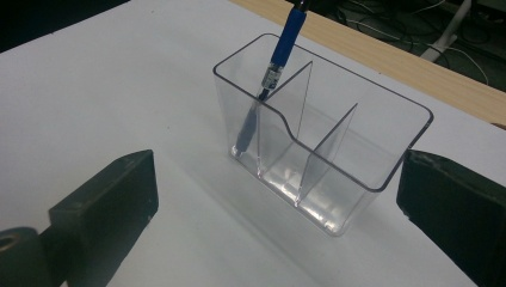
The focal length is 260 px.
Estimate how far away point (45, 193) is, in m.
0.234
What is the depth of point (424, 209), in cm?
7.7
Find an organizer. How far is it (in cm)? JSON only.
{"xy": [339, 127], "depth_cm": 17.4}
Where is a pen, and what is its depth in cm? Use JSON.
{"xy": [296, 19], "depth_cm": 17.2}
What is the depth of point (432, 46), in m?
1.388
